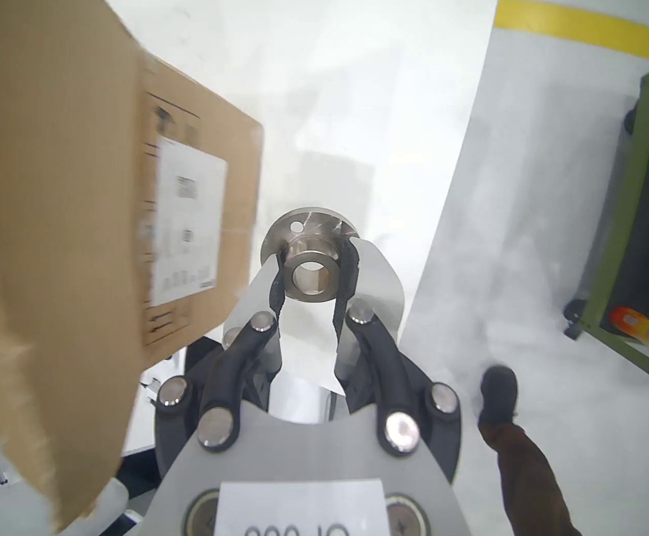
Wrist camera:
Find the distance between the point at [162, 123] and the camera. No need to be exact.
=> Approximately 0.16 metres
How far is the point at [166, 17] located from the metal flanged bushing at [308, 274]? No need to be exact.
=> Approximately 0.43 metres
Say whether the point at [235, 34] is located less than 0.5 metres from the camera that shot this.
=> Yes
From the camera's viewpoint, is the point at [166, 17] closer in than the metal flanged bushing at [308, 274]?
=> No
How far away from the viewer does the point at [463, 65] sit? No need to be exact.
=> Approximately 0.22 metres
Measure how far the point at [180, 319] and the point at [214, 52] are from each other. No need to be exact.
=> Approximately 0.32 metres
